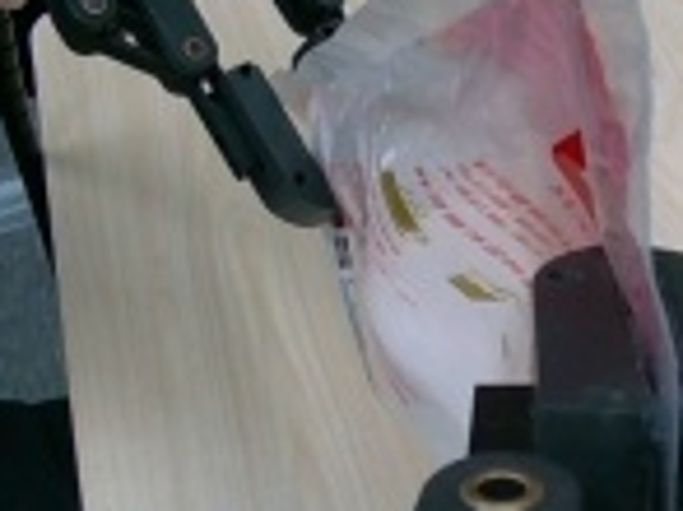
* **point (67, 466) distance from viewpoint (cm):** 44.0
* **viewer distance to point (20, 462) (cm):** 44.6
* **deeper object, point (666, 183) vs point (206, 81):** point (666, 183)
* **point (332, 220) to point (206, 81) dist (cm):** 4.2
